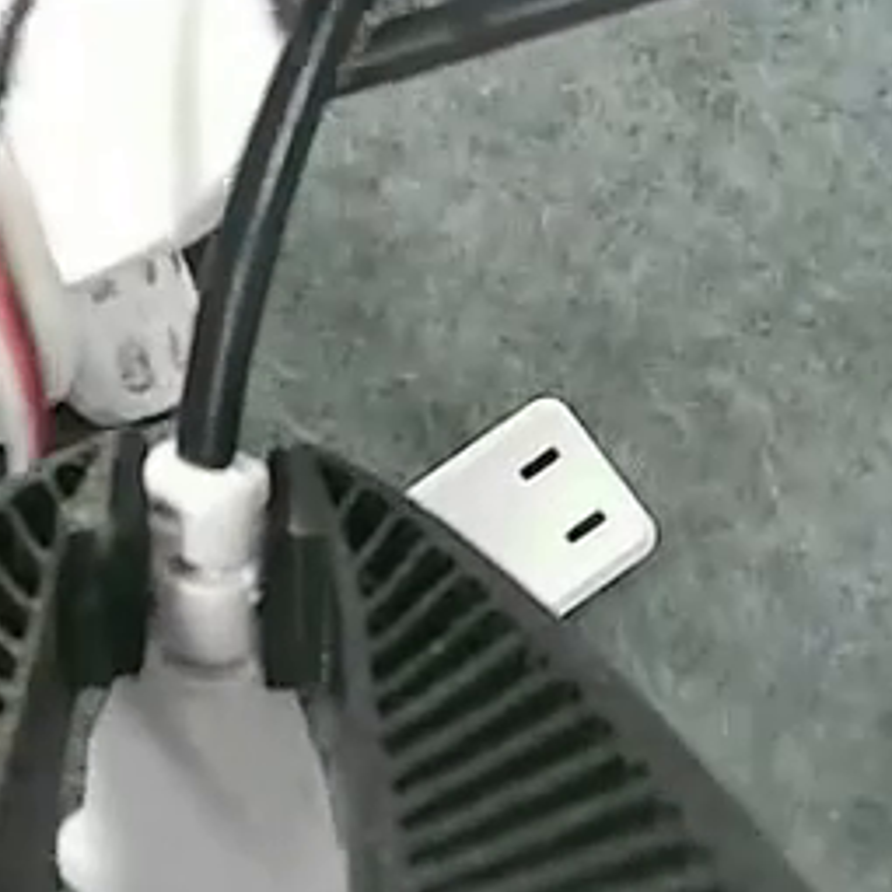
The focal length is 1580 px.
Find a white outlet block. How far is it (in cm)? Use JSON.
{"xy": [533, 501], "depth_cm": 27.7}
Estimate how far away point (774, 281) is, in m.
0.304
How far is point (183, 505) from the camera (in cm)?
12.6
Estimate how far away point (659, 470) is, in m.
0.287
